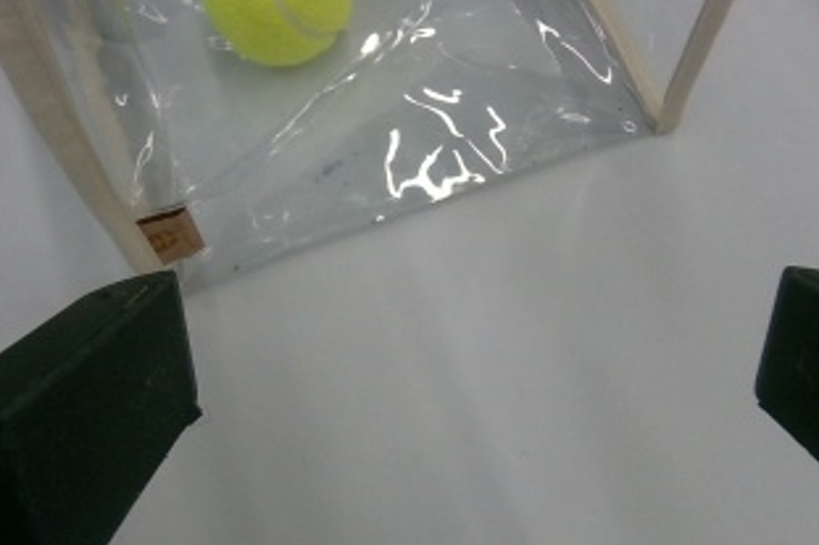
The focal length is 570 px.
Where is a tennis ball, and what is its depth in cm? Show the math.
Location: (280, 22)
Edge pixels: (214, 25), (346, 25)
Apparent size = 346 − 214 = 132 px
True size ≈ 6.0 cm
Distance from the camera = focal length × true size / apparent size = 570 × 6.0 / 132 = 25.9 cm
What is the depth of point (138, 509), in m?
0.227
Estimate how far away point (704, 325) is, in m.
0.250
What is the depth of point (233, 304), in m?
0.251
